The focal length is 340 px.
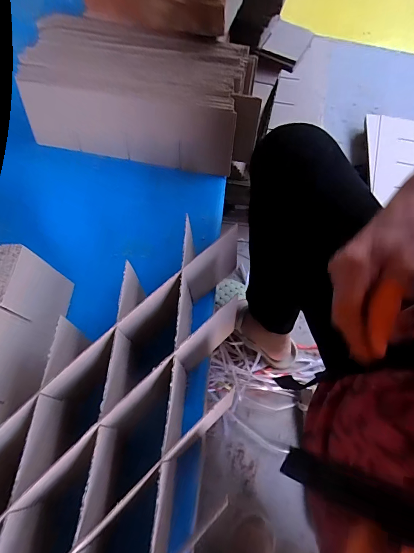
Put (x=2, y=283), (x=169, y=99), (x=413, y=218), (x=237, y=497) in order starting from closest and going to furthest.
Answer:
1. (x=413, y=218)
2. (x=2, y=283)
3. (x=169, y=99)
4. (x=237, y=497)

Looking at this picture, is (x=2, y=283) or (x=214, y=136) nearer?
(x=2, y=283)

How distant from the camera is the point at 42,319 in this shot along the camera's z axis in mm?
402

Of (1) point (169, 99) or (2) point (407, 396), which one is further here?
(1) point (169, 99)

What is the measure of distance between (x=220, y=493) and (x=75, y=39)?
84.5 centimetres

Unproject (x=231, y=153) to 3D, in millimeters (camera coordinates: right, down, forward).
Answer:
(38, -191, 522)

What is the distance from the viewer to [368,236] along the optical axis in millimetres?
253

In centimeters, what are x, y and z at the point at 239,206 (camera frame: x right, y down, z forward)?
(8.0, -17.4, 83.0)

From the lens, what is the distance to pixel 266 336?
0.651m

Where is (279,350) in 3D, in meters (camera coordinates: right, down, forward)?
(0.140, 0.143, 0.649)

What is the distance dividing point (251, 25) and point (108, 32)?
275 millimetres

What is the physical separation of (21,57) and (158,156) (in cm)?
27.9

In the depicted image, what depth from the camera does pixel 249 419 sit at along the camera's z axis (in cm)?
67.1

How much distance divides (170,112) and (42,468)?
0.470 metres

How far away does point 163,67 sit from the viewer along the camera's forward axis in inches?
20.77

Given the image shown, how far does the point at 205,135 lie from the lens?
0.508 metres

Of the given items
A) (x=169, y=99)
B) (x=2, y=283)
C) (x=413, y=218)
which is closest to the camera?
(x=413, y=218)

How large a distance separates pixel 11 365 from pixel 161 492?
0.688 ft

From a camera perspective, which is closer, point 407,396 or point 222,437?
point 407,396

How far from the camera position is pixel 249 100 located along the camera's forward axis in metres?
0.500

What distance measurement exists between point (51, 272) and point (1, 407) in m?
0.163

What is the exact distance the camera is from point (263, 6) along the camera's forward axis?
0.631m

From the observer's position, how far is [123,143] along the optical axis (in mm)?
552
